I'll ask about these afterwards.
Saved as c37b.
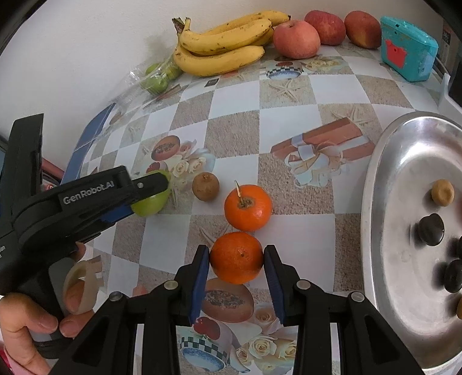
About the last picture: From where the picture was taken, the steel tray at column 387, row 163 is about 11 centimeters away.
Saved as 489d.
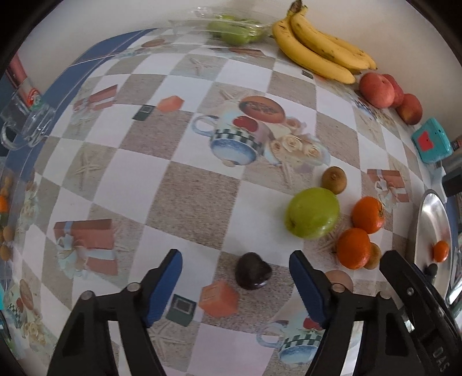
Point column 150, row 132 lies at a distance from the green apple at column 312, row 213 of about 17 centimeters.
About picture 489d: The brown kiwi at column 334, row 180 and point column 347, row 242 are 6 centimeters apart.
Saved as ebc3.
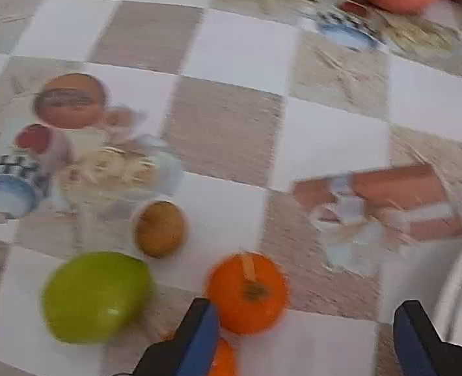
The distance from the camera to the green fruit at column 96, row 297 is 16 centimeters.
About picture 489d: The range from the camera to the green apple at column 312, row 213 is 11 centimeters.
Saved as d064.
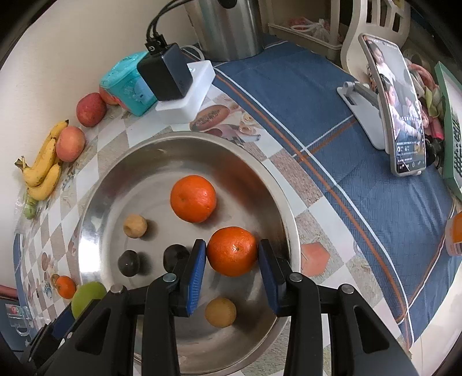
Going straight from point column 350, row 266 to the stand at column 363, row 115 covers 18 centimeters.
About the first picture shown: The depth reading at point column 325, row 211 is 13 centimeters.
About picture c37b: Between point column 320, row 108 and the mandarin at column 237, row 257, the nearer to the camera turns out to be the mandarin at column 237, row 257.
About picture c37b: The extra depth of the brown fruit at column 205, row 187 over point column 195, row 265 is 7 centimeters.
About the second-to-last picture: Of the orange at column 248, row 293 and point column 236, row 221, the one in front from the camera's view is the orange at column 248, row 293.
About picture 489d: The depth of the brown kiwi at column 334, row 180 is 14 centimeters.
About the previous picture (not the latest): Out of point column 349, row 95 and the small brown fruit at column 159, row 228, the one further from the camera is point column 349, row 95.
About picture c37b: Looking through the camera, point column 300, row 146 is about 16 centimeters away.
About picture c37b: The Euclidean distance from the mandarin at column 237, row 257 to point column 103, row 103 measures 69 centimeters.
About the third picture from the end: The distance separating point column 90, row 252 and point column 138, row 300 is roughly 11 centimeters.
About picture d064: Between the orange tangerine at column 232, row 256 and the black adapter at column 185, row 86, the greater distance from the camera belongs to the black adapter.
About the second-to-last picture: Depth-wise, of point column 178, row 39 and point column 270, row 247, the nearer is point column 270, row 247.
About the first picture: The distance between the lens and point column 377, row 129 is 14 centimeters.
